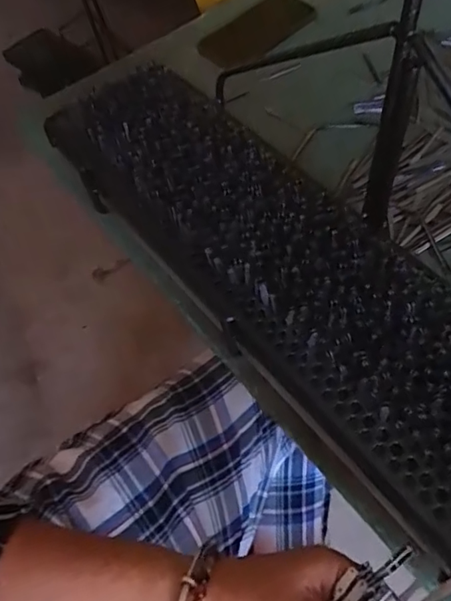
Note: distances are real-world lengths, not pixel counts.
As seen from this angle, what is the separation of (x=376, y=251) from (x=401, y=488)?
16.5cm

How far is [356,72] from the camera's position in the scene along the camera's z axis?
0.62 metres

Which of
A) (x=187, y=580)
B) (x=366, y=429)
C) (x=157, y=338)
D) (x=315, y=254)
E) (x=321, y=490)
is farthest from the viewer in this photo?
(x=157, y=338)

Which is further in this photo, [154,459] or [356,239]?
[154,459]

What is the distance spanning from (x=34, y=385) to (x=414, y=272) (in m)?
1.01

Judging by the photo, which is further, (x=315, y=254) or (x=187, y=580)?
(x=315, y=254)

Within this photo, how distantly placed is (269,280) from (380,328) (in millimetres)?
87

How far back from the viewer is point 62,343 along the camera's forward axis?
3.975 feet

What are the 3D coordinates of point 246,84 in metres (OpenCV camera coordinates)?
(0.026, -0.262, 0.592)

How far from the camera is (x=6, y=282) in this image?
134.0 cm

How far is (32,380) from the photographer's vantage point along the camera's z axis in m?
1.19

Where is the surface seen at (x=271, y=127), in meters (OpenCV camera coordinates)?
(0.063, -0.235, 0.664)

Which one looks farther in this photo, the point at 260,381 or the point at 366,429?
the point at 260,381

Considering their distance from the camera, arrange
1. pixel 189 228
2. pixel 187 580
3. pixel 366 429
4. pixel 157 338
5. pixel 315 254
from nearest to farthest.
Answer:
pixel 187 580, pixel 366 429, pixel 315 254, pixel 189 228, pixel 157 338

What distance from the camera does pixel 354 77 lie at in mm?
621

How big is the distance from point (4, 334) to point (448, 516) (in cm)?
116.3

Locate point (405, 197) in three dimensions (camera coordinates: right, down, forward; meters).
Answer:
(0.184, -0.106, 0.492)

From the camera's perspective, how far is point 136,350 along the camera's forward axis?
1.13 m

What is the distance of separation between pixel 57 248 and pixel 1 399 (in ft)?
1.80

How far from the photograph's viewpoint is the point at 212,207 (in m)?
0.41

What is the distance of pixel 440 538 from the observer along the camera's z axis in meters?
0.29

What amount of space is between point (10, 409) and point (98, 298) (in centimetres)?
29.9

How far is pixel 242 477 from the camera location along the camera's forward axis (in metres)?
0.47
